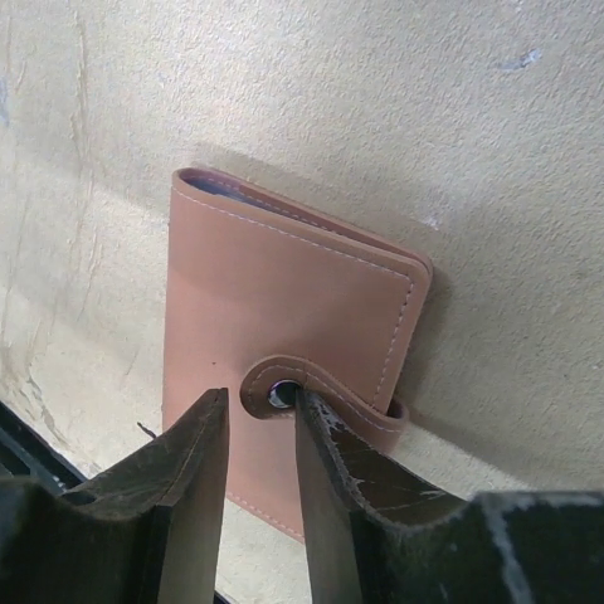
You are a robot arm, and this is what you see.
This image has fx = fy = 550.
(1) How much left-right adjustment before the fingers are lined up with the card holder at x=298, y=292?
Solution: Probably 10 mm to the right.
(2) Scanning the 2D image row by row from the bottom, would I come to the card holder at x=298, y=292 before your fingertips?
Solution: No.
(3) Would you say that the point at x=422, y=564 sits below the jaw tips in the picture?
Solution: Yes.
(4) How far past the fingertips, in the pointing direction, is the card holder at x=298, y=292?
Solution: Estimated 16 mm.
